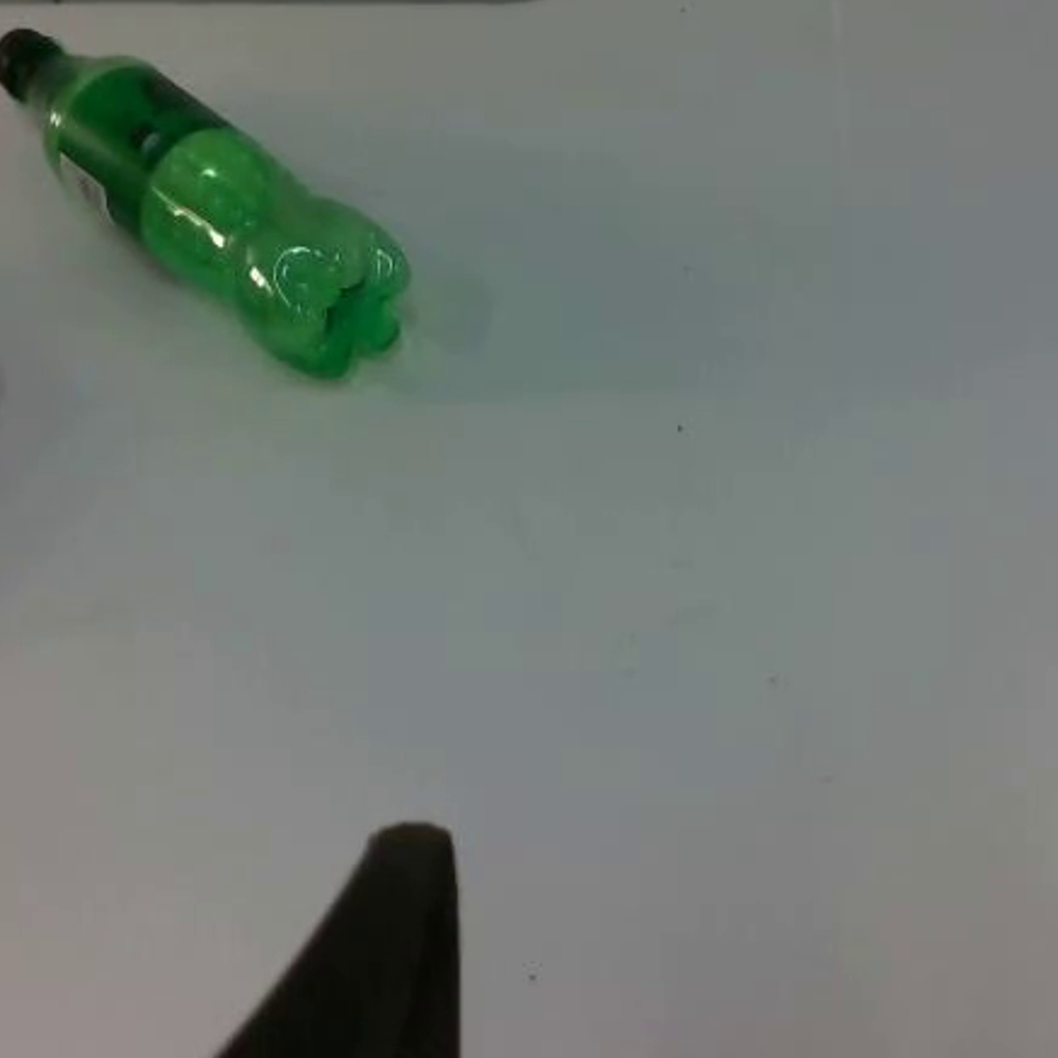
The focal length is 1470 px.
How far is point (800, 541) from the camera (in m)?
0.496
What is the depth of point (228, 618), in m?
0.487
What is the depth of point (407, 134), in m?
0.654
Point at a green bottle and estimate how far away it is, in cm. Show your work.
Pixel: (311, 272)
Edge pixels: (149, 250), (242, 133)
Apparent size = √((242 - 149)² + (250 - 133)²) = 149 px
Actual size ≈ 5.7 cm
Depth = focal length · actual size / apparent size = 1470 · 5.7 / 149 = 56.2 cm
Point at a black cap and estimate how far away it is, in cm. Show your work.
Pixel: (20, 52)
Edge pixels: (0, 84), (38, 34)
Apparent size = √((38 - 0)² + (84 - 34)²) = 63 px
Actual size ≈ 2.7 cm
Depth = focal length · actual size / apparent size = 1470 · 2.7 / 63 = 63.0 cm
